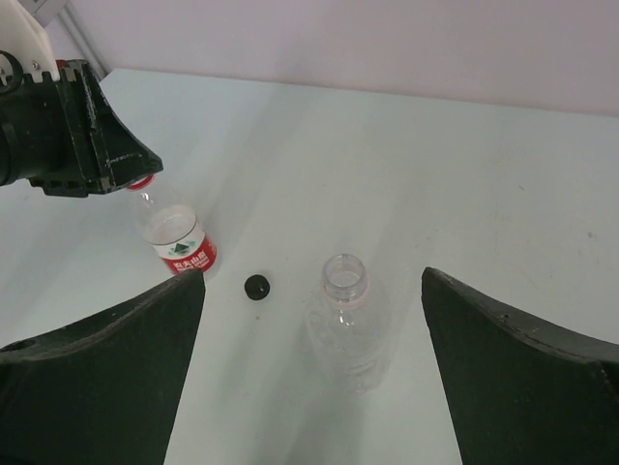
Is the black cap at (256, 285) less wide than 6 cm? Yep
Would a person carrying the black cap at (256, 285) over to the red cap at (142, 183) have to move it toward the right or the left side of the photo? Left
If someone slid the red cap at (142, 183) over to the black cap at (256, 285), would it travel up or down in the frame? Down
